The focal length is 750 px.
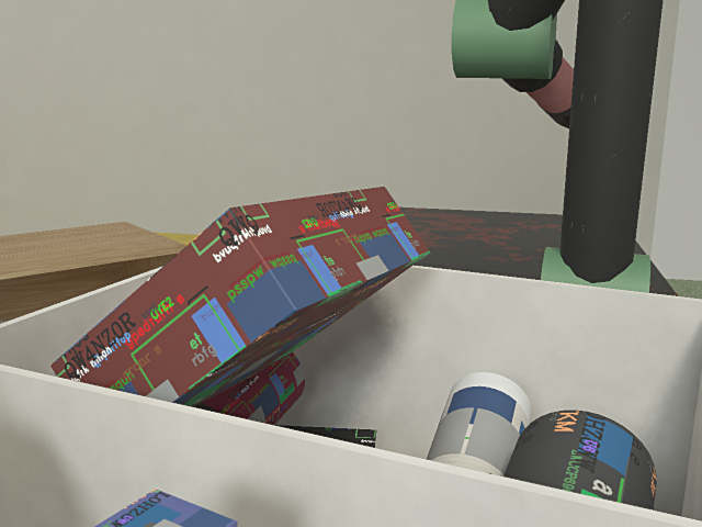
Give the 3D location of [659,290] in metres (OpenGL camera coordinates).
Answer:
(0.478, -0.042, -1.154)

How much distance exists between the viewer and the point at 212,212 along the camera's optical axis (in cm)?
288.6

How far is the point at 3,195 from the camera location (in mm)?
2395

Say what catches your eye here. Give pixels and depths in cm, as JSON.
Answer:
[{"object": "box", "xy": [246, 295], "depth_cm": 35.1}]

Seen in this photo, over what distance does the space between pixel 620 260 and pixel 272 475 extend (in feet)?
1.612

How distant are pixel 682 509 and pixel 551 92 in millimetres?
494

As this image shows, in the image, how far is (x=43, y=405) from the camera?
373 millimetres

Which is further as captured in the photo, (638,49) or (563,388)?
(638,49)

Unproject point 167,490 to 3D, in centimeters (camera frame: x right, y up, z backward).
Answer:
(-8.7, -10.7, -35.1)

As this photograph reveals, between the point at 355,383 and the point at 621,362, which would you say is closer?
the point at 621,362

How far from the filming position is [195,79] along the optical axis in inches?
107.64

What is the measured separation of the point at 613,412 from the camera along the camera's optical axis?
55.4 centimetres

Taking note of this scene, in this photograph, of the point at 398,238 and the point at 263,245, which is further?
the point at 398,238

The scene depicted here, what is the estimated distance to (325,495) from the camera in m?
0.314

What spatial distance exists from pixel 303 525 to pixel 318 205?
7.06 inches

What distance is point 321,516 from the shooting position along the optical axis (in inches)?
12.48

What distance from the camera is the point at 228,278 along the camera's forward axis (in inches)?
13.94

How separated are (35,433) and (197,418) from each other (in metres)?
0.105
